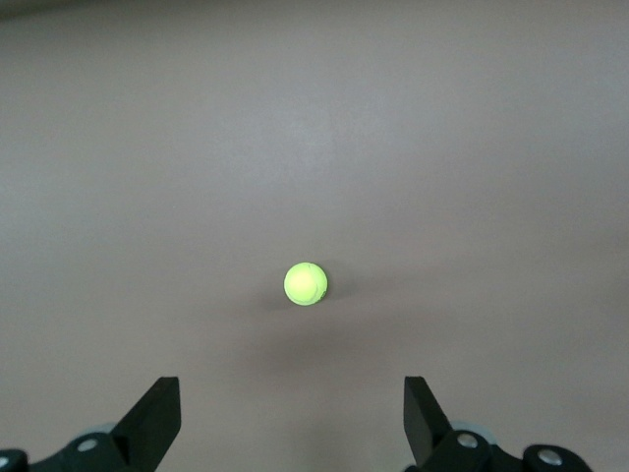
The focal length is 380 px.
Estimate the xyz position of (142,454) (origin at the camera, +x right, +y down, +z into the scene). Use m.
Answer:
(-0.054, 0.067, 0.117)

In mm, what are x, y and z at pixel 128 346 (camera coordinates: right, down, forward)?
(-301, 169, 602)

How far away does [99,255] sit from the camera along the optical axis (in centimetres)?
59.0

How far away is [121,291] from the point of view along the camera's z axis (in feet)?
1.950

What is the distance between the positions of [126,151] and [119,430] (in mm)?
546

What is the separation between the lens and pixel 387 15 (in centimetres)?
54.2

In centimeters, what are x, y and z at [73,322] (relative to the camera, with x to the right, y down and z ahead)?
(-39.0, 13.1, 60.3)

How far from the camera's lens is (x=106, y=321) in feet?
1.969

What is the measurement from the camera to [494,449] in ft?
0.338

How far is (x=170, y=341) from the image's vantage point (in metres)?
0.598

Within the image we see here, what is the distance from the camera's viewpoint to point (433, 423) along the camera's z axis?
117 millimetres

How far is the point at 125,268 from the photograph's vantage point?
59.1 cm

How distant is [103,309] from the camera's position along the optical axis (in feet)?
1.965
